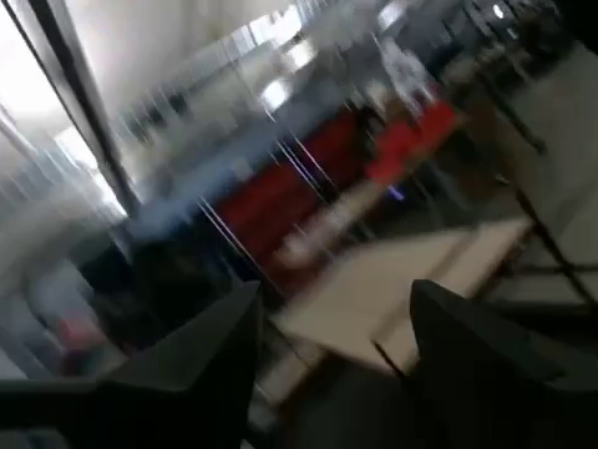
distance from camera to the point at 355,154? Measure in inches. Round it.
About 193 in.
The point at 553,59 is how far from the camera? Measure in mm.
About 5277 mm.
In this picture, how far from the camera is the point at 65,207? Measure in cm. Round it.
About 389 cm.
